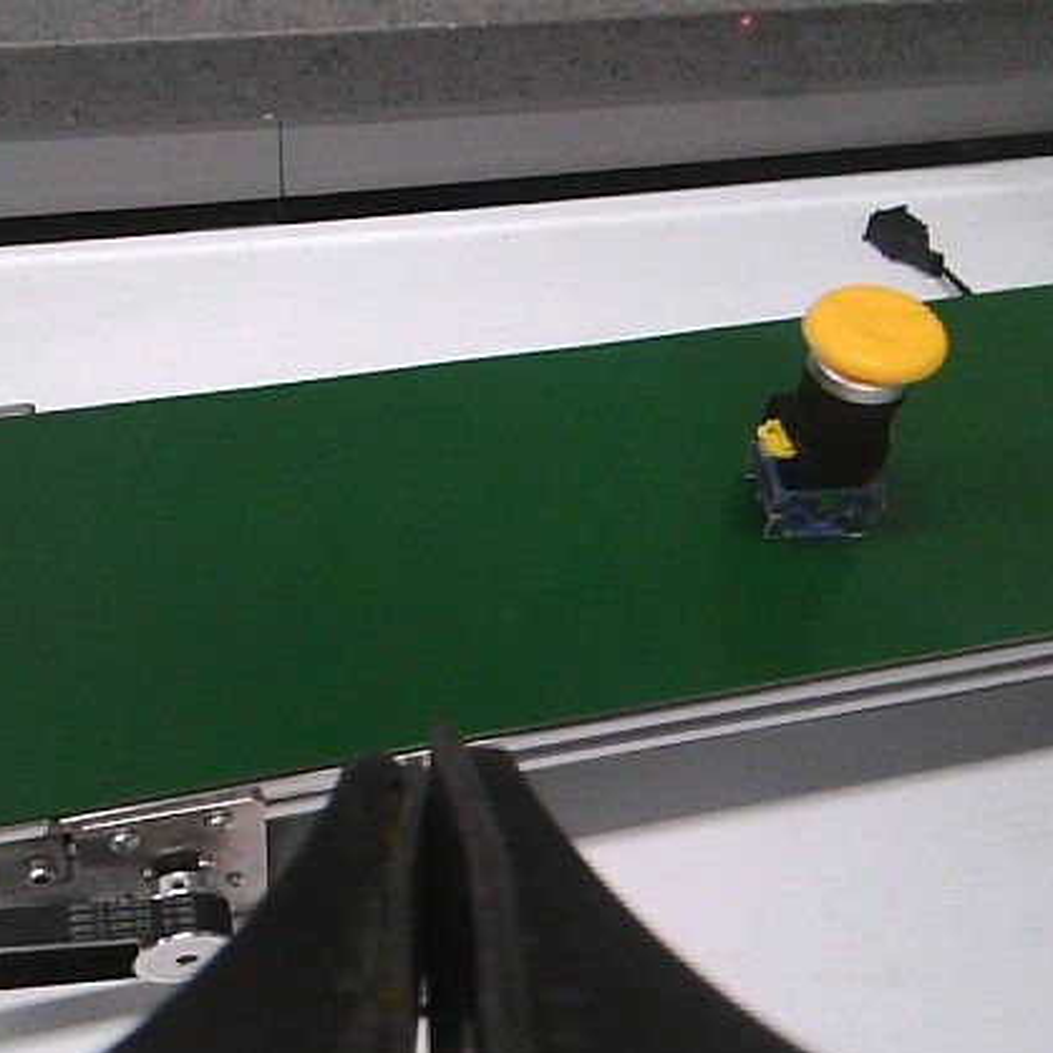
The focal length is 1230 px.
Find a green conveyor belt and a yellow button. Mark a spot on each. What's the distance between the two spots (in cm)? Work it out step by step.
Green conveyor belt: at (69, 610), depth ~ 35.6 cm
Yellow button: at (875, 333), depth ~ 34.1 cm
Gap in the image plane ~ 23.9 cm
Depth gap = 35.6 - 34.1 = 1.5 cm
Distance = sqrt(gap in the image plane**2 + depth gap**2) = sqrt(23.9**2 + 1.5**2) = 23.9 cm
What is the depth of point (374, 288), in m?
0.561
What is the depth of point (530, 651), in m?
0.353
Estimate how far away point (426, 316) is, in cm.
55.0
